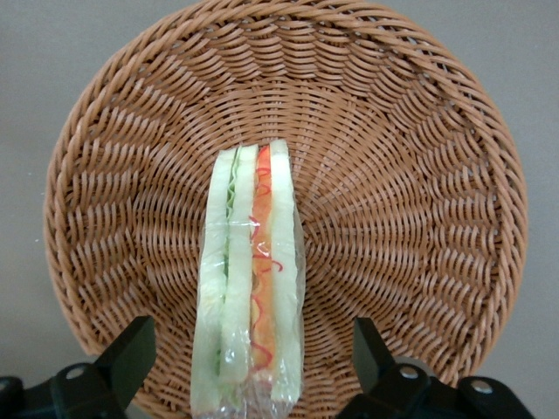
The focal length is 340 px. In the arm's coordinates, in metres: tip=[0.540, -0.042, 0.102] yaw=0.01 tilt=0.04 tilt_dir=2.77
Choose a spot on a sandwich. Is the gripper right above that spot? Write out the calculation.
Sandwich: at (251, 279)
Where the gripper would land: (256, 322)
Gap right in the picture ≈ -0.002 m
Gap up in the picture ≈ 0.020 m
Picture right, in the arm's axes = (cos(yaw), sin(yaw)) = (cos(0.01), sin(0.01)) = (1.000, 0.010)
Picture up, in the arm's axes = (-sin(yaw), cos(yaw)) = (-0.010, 1.000)
Move = gap right × picture right + gap up × picture up = -0.002 × (1.000, 0.010) + 0.020 × (-0.010, 1.000) = (-0.002, 0.020) m
New position = tip + move = (0.540, -0.042) + (-0.002, 0.020) = (0.538, -0.022) m
Length of the move = √((-0.002)² + 0.020²) = 0.02010 m
Lined up (within 0.02 m)? 0.02010 ≥ 0.02, so no
